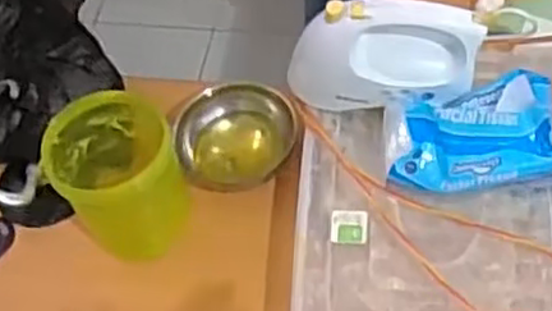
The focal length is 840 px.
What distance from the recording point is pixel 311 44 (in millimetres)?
871

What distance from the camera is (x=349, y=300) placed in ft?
2.603

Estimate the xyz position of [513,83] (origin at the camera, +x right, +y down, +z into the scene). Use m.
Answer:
(0.239, -0.072, 0.823)

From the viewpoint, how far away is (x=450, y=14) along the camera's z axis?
32.39 inches

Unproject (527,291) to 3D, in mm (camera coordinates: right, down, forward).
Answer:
(238, 129, 776)

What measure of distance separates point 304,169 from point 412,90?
13.9 centimetres

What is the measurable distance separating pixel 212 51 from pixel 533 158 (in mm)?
1295

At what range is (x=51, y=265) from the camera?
912 mm

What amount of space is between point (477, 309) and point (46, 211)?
1.560 ft

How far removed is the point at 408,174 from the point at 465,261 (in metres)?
0.103

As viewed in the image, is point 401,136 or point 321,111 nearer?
point 401,136

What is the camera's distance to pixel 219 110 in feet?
3.055

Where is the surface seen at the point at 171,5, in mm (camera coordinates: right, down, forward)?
(-245, -359, 2059)

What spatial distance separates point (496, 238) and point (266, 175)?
0.264 m

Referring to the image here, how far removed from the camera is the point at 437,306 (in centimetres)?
77.6

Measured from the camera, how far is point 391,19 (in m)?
0.826

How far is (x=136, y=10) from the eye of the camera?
2.089 meters

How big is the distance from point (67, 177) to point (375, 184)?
1.023 ft

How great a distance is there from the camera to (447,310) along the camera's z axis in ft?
2.535
